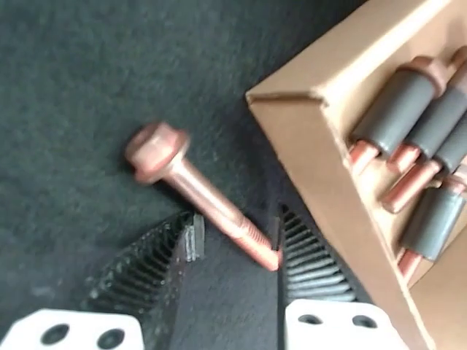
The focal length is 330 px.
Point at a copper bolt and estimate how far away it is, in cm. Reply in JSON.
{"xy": [414, 181], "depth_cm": 18.3}
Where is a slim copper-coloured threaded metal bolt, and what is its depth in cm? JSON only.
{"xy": [157, 149], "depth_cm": 10.5}
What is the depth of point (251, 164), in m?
0.14
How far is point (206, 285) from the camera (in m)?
0.15
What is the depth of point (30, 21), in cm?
9.4
